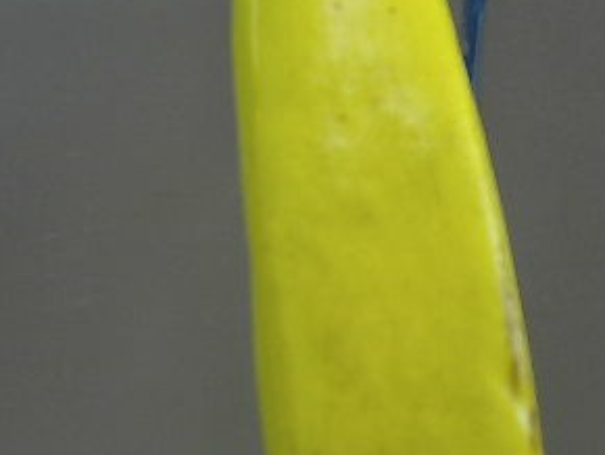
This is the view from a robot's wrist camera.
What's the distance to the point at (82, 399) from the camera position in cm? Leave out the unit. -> 47.3
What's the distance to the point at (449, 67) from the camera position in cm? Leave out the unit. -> 13.1
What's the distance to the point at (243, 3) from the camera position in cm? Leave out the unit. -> 14.1
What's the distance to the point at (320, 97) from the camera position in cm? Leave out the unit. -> 12.7
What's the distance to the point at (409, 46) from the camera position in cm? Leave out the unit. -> 12.9
